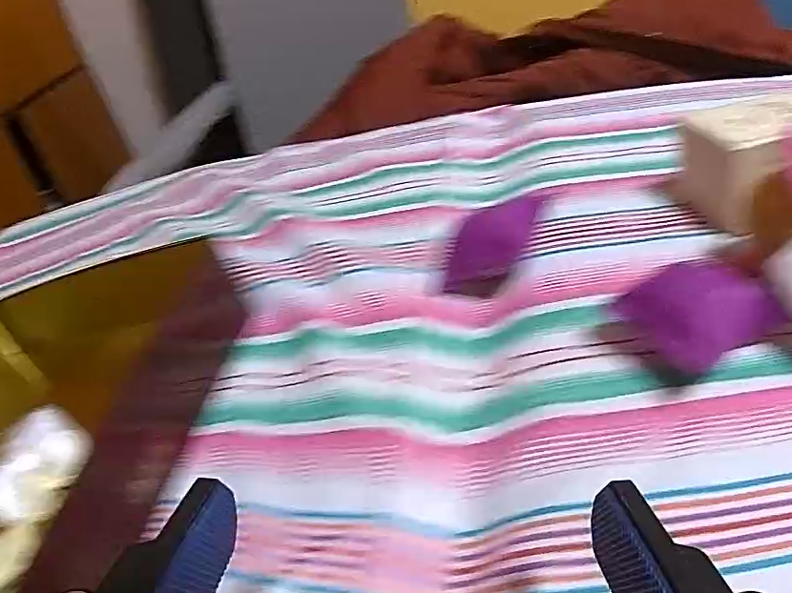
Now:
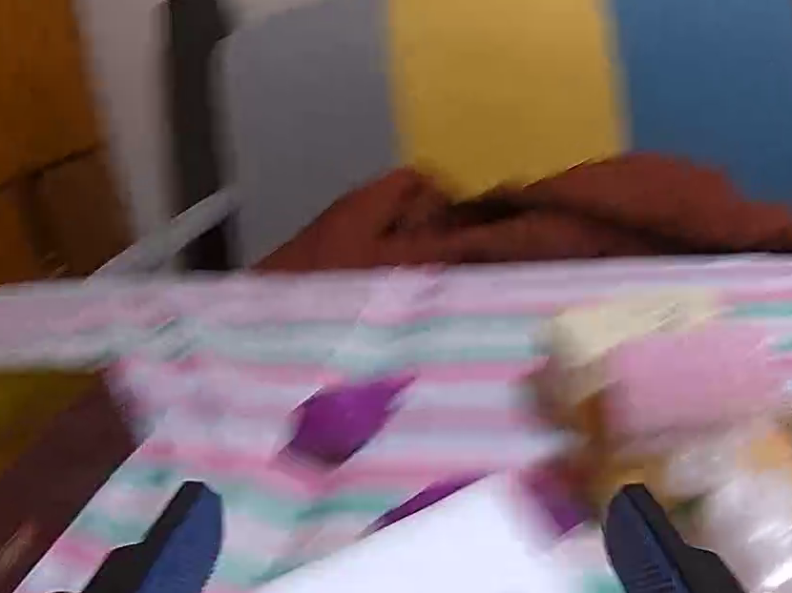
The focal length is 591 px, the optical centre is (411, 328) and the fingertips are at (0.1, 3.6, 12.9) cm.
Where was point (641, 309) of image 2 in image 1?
[763, 107]
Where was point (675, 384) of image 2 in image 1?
out of view
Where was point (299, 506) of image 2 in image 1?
[479, 337]
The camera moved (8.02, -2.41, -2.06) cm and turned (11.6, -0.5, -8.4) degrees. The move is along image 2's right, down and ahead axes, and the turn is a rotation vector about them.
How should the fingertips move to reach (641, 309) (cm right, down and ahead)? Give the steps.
Match in image 1: (763, 107)
Lens distortion: too large to triangulate
Depth: about 28.7 cm
Right of the camera: about 11.8 cm
Down from the camera: about -1.0 cm
From the fingertips = (right, down, depth) - fingertips = (11.8, -1.0, 28.7) - (0.1, 3.6, 12.9) = (11.7, -4.6, 15.8) cm
Between the fingers? no
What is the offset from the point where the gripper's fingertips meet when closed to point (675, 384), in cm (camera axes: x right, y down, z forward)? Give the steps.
Match in image 1: out of view, so can't triangulate
Depth: about 18.9 cm
Right of the camera: about 9.1 cm
Down from the camera: about 1.9 cm
From the fingertips = (right, down, depth) - fingertips = (9.1, 1.9, 18.9) - (0.1, 3.6, 12.9) = (9.0, -1.7, 6.0) cm
Between the fingers? no
